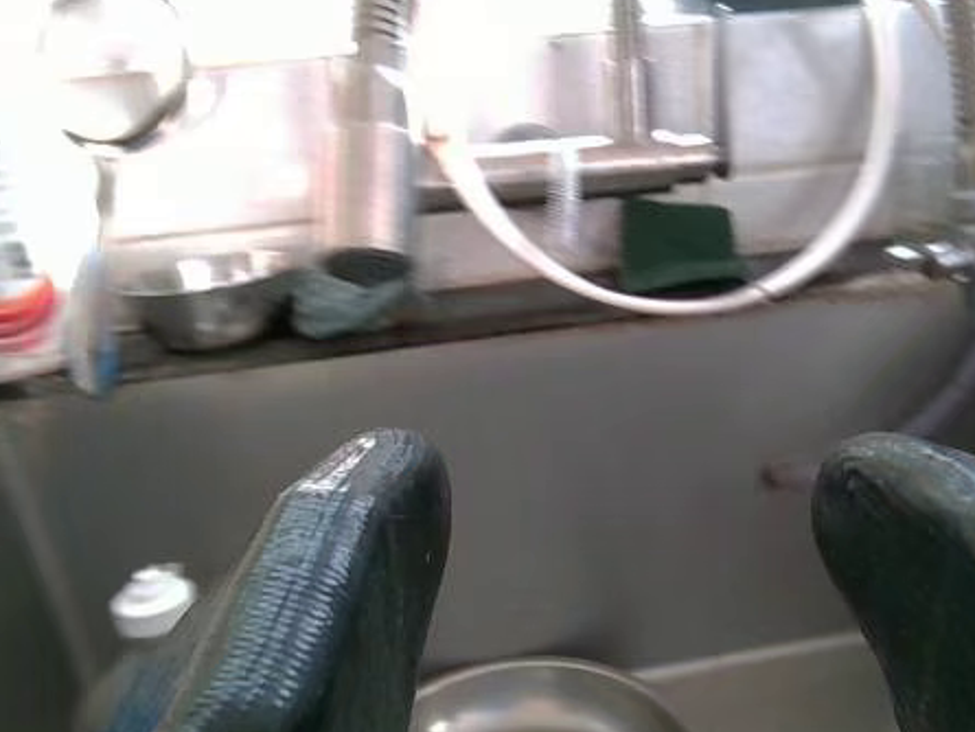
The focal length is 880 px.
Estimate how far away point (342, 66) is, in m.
0.21
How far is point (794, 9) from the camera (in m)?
0.46
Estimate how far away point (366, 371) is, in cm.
41.2
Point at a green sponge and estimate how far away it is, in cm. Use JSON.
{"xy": [678, 246], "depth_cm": 45.9}
